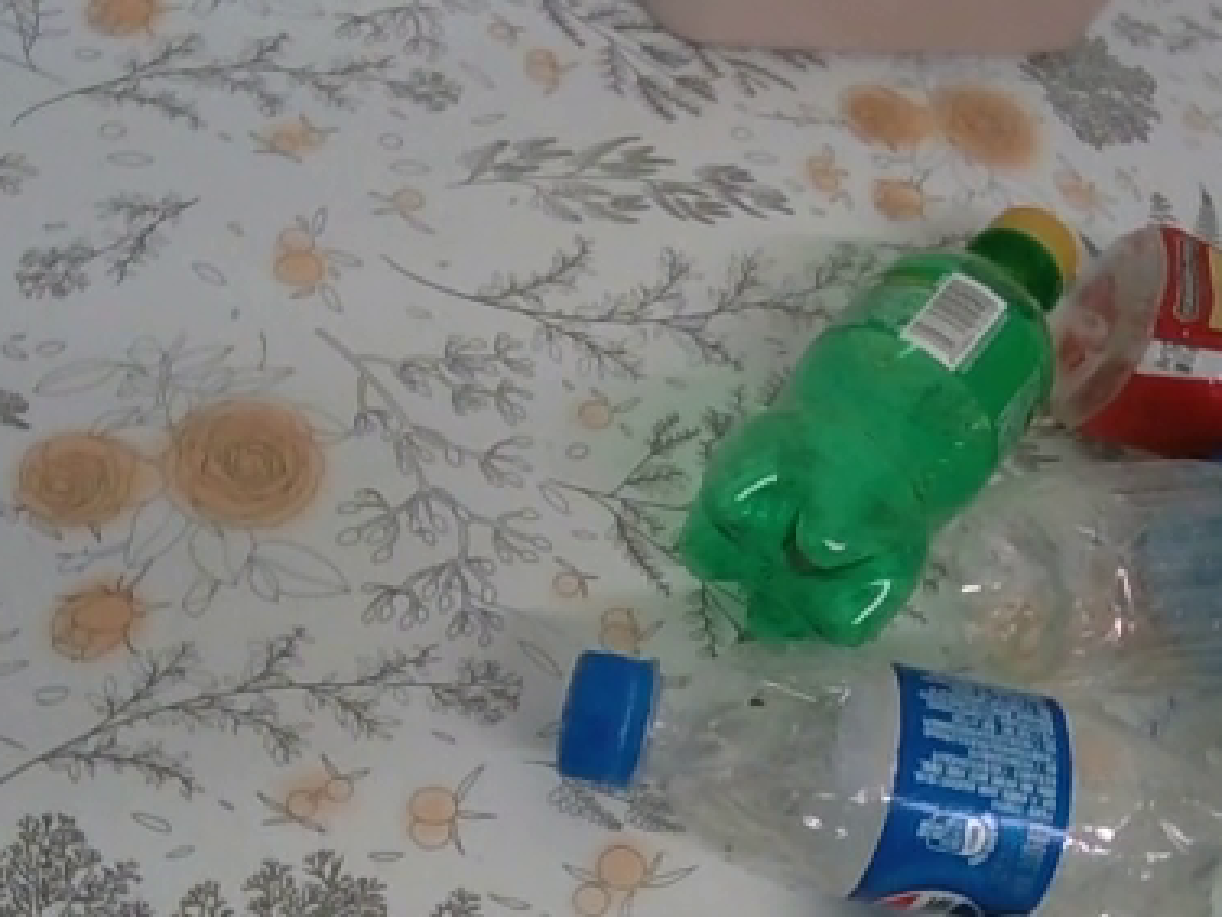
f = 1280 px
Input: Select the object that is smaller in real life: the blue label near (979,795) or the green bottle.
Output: The blue label.
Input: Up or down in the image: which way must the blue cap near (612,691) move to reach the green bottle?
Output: Up.
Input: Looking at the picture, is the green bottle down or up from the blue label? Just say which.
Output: Up.
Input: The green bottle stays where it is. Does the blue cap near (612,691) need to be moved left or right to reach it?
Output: Right.
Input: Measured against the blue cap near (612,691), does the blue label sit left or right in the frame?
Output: Right.
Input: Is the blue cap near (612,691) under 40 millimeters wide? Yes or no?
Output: Yes.
